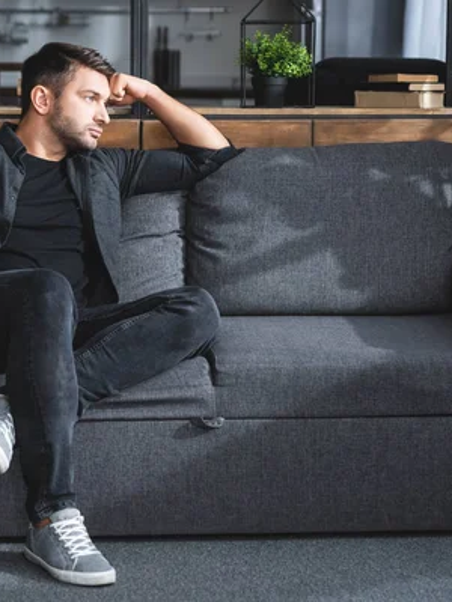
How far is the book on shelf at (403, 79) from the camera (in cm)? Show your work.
Edge pixels: (367, 78), (438, 78)
Physical span ≈ 20.1 cm
Apparent span = 438 − 367 = 71 px
Focal length ≈ 1280 px
Distance from the camera = focal length × physical span ÷ apparent span = 1280 × 20.1 ÷ 71 = 362.4 cm
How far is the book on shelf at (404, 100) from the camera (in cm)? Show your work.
Edge pixels: (354, 99), (444, 100)
Physical span ≈ 25.3 cm
Apparent span = √((444 − 354)² + (100 − 99)²) = 90 px
Distance from the camera = focal length × physical span ÷ apparent span = 1280 × 25.3 ÷ 90 = 359.8 cm
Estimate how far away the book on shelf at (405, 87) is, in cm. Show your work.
Edge pixels: (355, 87), (444, 87)
Physical span ≈ 25.5 cm
Apparent span = 444 − 355 = 89 px
Distance from the camera = focal length × physical span ÷ apparent span = 1280 × 25.5 ÷ 89 = 366.7 cm
